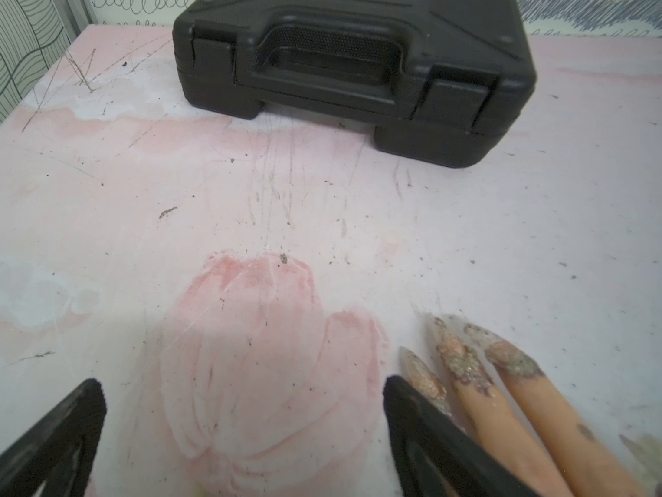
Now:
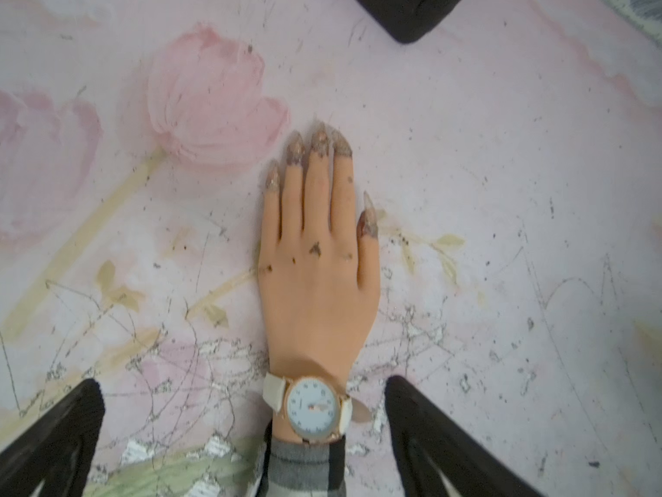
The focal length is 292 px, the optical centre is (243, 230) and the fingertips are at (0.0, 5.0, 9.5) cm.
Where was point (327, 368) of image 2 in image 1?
out of view
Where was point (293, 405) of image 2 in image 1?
out of view
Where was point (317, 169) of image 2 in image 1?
[499, 425]
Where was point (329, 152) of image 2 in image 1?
[492, 378]
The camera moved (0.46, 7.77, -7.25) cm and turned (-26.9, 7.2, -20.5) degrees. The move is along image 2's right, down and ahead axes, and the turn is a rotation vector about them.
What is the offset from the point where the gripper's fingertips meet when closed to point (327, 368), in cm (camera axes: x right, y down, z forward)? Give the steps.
Same point in image 1: out of view, so can't triangulate
Depth by eye ≈ 19.1 cm
Right of the camera ≈ 5.5 cm
Down from the camera ≈ 8.5 cm
From the fingertips = (right, down, depth) − fingertips = (5.5, 8.5, 19.1) − (0.0, 5.0, 9.5) = (5.5, 3.5, 9.6) cm
Is that point where the fingertips would close? no
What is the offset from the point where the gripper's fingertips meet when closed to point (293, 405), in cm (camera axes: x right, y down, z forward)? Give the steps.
Same point in image 1: out of view, so can't triangulate
Depth by eye ≈ 17.2 cm
Right of the camera ≈ 3.0 cm
Down from the camera ≈ 9.6 cm
From the fingertips = (right, down, depth) − fingertips = (3.0, 9.6, 17.2) − (0.0, 5.0, 9.5) = (3.0, 4.6, 7.7) cm
Is that point where the fingertips would close? no
